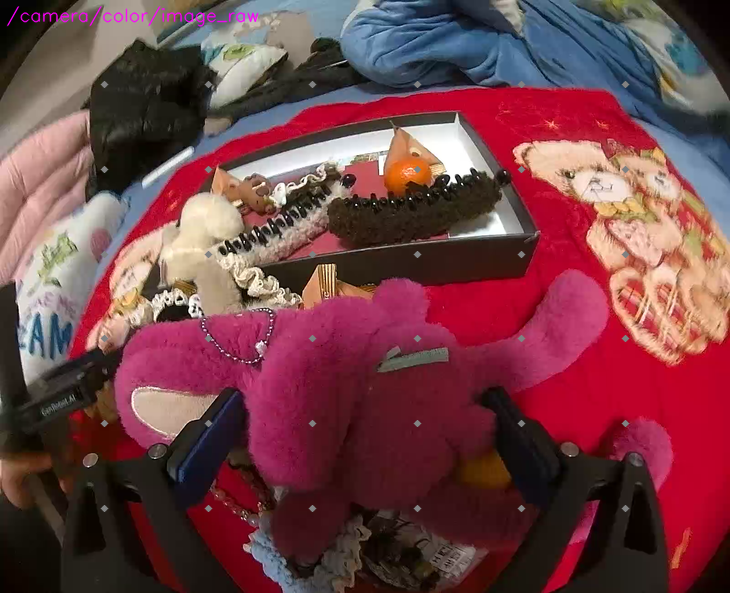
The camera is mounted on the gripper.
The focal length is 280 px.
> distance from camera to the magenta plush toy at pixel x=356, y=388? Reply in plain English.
That's 9.3cm.
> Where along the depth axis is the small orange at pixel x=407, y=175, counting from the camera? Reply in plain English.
The small orange at pixel x=407, y=175 sits about 19.6cm away.
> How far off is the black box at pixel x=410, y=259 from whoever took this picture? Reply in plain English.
15.6cm or so.
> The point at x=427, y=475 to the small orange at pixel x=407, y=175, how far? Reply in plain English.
The distance is about 19.6cm.
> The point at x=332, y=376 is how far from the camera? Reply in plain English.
The point at x=332, y=376 sits about 9.2cm away.
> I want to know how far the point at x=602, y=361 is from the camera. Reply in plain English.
It's 11.6cm away.
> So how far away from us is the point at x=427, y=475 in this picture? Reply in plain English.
The depth is 8.0cm.
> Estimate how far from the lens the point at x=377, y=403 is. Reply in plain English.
Around 9.0cm.
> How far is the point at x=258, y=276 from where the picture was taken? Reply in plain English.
The camera is 14.4cm from the point at x=258, y=276.
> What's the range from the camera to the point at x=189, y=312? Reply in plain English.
Roughly 15.6cm.
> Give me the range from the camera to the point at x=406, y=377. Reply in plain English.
Around 9.3cm.
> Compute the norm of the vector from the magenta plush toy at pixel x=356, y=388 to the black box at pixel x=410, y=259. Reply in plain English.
Around 8.9cm, point to point.
